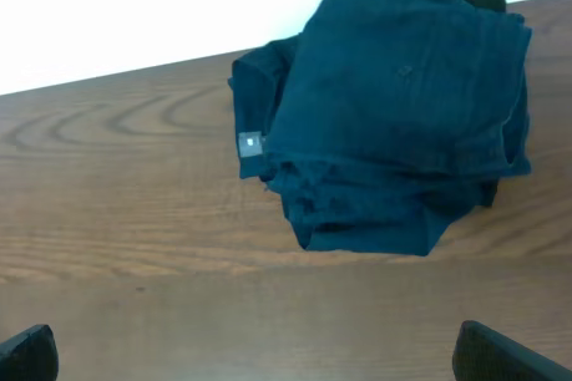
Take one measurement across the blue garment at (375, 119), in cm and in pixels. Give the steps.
Real size ~ 32.6 cm
Endpoints: (235, 118), (527, 121)
Size in pixels = sqrt((527 - 235)**2 + (121 - 118)**2) = 292 px
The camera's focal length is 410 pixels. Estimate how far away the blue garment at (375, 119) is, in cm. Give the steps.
Distance from the camera = focal length * real size / size in pixels = 410 * 32.6 / 292 = 45.8 cm
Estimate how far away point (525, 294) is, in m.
0.410
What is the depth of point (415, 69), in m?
0.448
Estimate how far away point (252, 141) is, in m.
0.508
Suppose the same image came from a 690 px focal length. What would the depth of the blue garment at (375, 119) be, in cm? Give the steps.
Distance from the camera = focal length * real size / size in pixels = 690 * 32.6 / 292 = 77.0 cm
